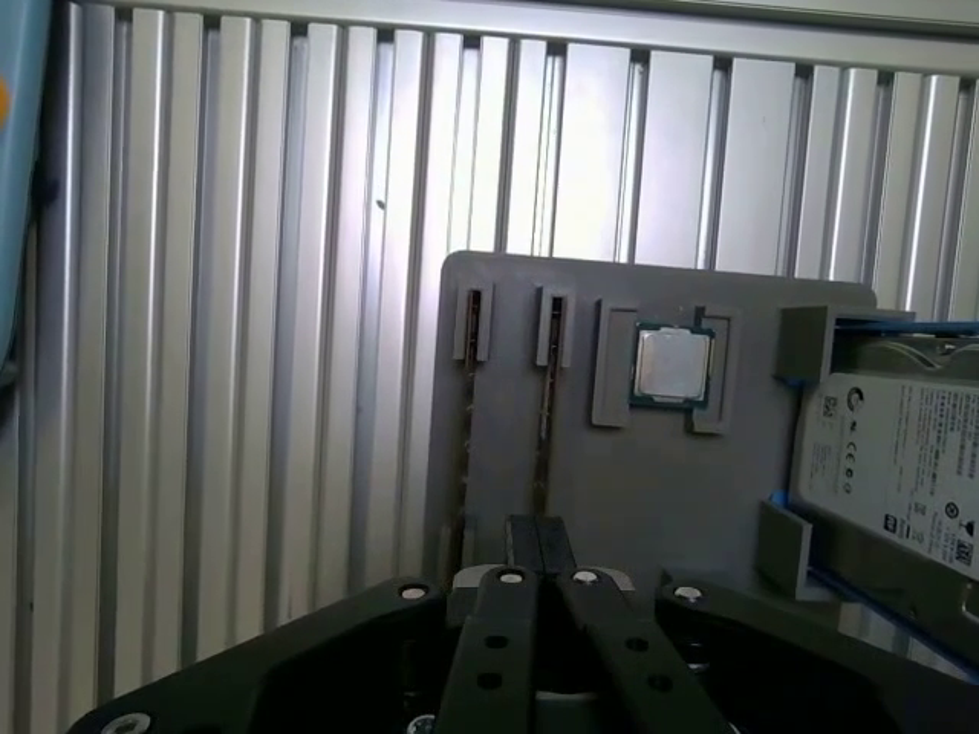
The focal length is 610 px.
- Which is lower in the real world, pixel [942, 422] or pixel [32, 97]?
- Pixel [32, 97]
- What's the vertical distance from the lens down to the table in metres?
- 0.289 m
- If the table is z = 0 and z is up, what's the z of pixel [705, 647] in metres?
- 0.178 m
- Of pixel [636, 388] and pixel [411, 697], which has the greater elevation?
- Pixel [411, 697]
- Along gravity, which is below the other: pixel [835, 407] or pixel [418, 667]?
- Pixel [835, 407]
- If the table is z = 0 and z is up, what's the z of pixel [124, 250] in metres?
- 0.000 m
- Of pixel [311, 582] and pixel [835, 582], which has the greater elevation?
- Pixel [835, 582]
